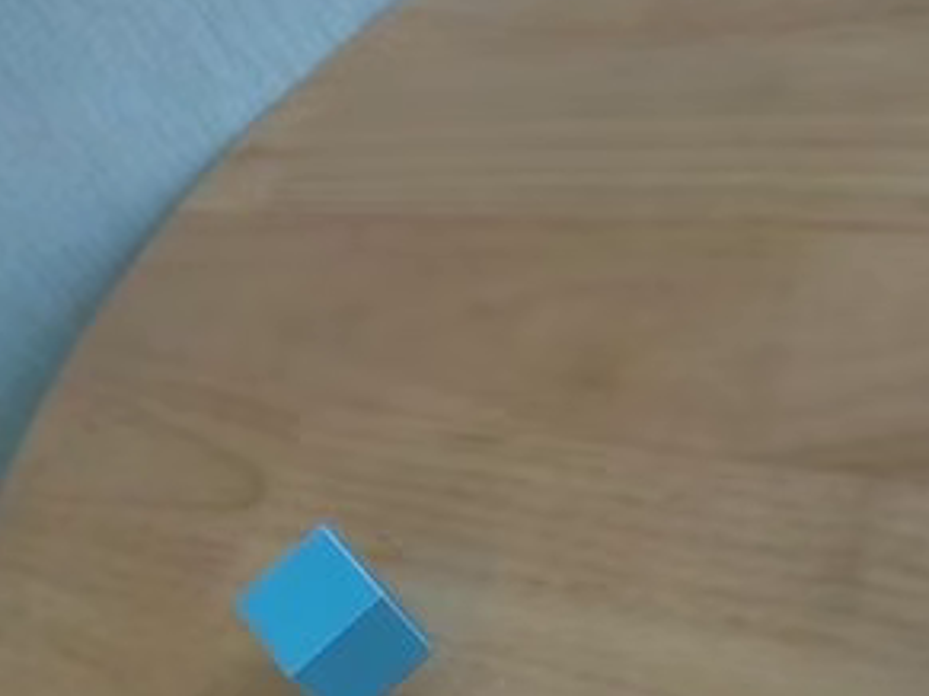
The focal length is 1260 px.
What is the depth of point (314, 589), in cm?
30.2
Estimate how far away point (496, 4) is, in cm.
46.2
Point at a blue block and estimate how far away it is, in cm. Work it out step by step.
Pixel: (327, 620)
Edges: (276, 565), (387, 689)
Apparent size = sqrt((387 - 276)^2 + (689 - 565)^2) = 166 px
True size ≈ 4.1 cm
Depth = focal length * true size / apparent size = 1260 * 4.1 / 166 = 31.1 cm
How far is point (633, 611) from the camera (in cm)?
29.8
